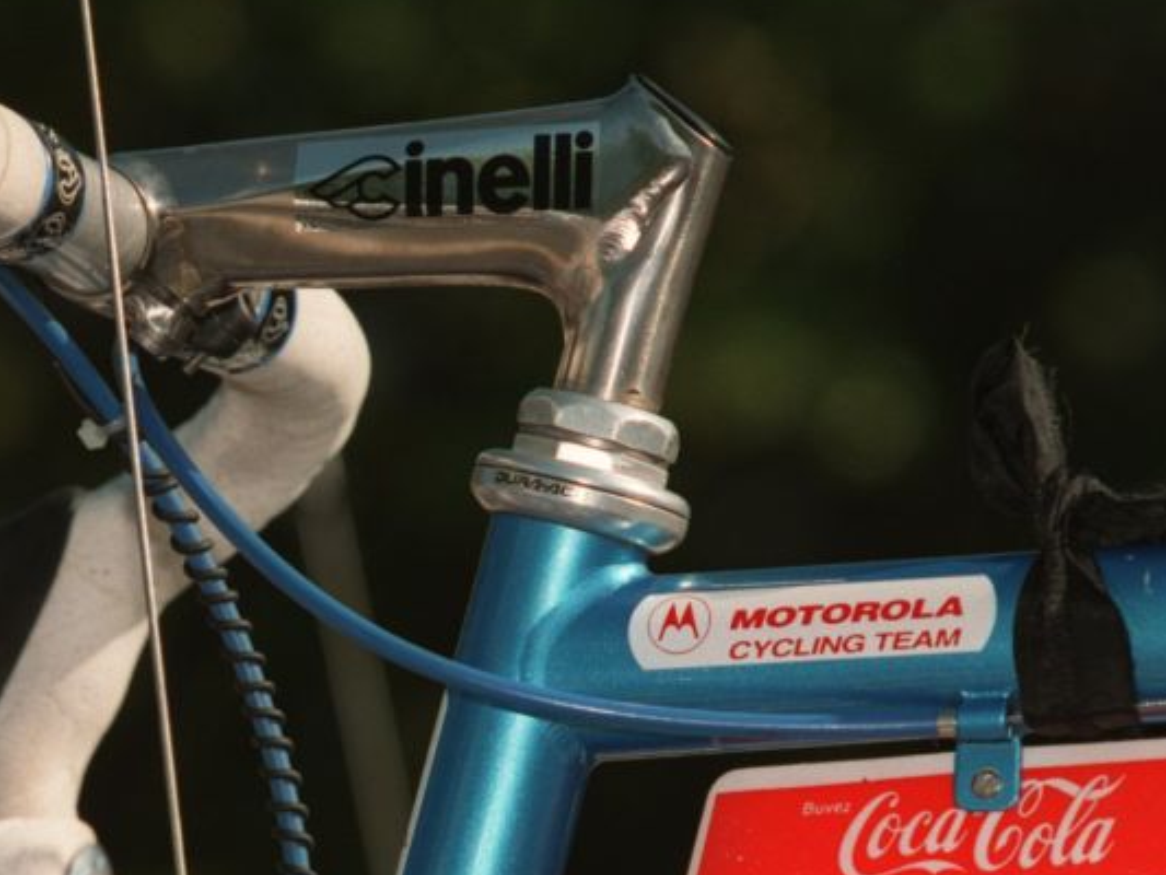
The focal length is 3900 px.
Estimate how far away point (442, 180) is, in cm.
79.7
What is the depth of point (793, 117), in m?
1.013
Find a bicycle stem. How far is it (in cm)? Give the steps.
Pixel: (432, 224)
Edge pixels: (25, 263), (709, 219)
Apparent span = √((709 − 25)² + (263 − 219)²) = 685 px
True span ≈ 14.0 cm
Distance from the camera = focal length × true span ÷ apparent span = 3900 × 14.0 ÷ 685 = 79.7 cm
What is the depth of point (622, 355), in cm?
79.3
